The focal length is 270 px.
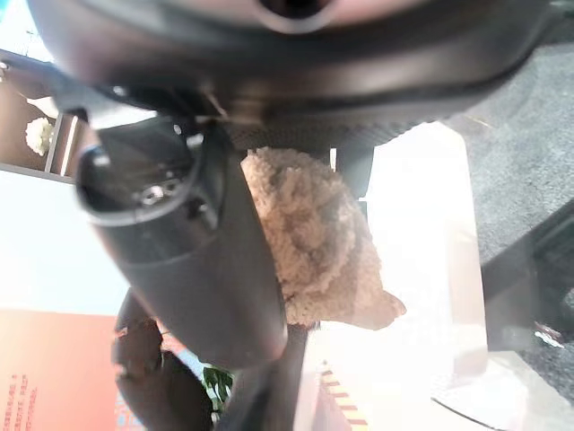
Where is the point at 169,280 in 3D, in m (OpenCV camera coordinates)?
(-0.028, 0.014, 0.066)

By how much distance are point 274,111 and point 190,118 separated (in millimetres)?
19

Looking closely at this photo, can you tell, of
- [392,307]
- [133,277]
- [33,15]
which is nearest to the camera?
[33,15]

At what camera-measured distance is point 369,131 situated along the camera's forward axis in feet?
0.250

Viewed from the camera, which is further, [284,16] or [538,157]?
[538,157]

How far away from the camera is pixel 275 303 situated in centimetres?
9.4

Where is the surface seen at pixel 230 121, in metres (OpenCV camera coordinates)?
(-0.014, -0.025, 0.067)

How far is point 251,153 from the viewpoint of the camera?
3.57 inches

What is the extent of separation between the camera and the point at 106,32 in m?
0.042

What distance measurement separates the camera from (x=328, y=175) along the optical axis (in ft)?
0.319

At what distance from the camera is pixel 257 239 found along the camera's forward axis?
0.269ft

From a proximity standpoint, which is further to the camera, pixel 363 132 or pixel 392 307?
pixel 392 307

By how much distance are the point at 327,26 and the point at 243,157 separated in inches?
2.08

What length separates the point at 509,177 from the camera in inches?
26.03

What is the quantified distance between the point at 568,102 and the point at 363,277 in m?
0.801

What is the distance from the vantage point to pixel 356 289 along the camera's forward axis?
0.112m

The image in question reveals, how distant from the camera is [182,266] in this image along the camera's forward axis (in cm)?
6.4

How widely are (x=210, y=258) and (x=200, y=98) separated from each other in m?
0.036

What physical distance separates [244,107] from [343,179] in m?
0.059

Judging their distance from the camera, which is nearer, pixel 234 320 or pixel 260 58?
pixel 260 58

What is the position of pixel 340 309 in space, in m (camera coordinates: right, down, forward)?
(0.022, 0.035, 0.111)

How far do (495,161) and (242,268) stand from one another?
84.2cm

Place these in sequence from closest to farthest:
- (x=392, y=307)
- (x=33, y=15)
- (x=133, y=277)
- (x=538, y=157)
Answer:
(x=33, y=15) < (x=133, y=277) < (x=392, y=307) < (x=538, y=157)
